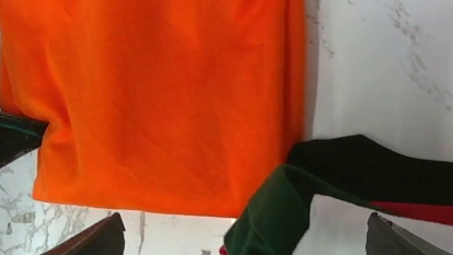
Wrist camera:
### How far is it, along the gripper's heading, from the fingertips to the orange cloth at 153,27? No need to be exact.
about 16 cm

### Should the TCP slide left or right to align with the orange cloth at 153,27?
left

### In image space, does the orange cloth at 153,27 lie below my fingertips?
no

